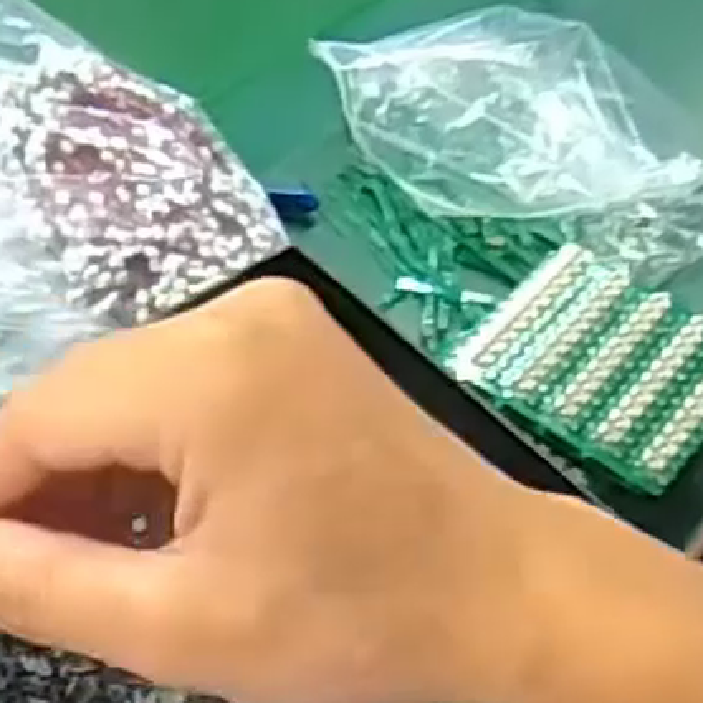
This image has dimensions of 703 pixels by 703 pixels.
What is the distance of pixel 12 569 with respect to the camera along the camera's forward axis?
233 millimetres

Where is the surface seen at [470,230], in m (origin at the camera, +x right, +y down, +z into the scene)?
(0.051, -0.052, 0.541)

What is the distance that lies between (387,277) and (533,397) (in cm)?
10.6

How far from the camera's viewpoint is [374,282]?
21.02 inches

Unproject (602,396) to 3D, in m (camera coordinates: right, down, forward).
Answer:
(0.090, 0.016, 0.448)

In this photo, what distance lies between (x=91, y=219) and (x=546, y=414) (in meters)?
0.17

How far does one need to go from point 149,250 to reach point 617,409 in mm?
172

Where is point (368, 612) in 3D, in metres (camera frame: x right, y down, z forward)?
(0.003, 0.046, 0.221)

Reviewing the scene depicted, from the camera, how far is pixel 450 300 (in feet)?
1.70

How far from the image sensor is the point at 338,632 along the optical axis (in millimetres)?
221

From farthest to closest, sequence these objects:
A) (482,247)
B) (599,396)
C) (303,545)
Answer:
(482,247), (599,396), (303,545)

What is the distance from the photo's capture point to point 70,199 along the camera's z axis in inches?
16.94

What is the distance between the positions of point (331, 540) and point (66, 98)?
0.29m

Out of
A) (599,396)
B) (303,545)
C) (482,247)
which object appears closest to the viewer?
(303,545)

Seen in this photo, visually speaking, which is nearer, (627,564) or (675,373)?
(627,564)

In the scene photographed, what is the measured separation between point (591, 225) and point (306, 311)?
1.064 feet

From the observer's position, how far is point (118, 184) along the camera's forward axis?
43.9cm

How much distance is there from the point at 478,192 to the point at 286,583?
352mm

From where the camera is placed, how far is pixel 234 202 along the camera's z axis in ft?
1.56

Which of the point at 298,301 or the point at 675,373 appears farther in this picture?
the point at 675,373

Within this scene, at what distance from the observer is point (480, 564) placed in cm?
22.6

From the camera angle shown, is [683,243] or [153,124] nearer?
[153,124]

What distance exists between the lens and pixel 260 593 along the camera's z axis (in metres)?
0.22
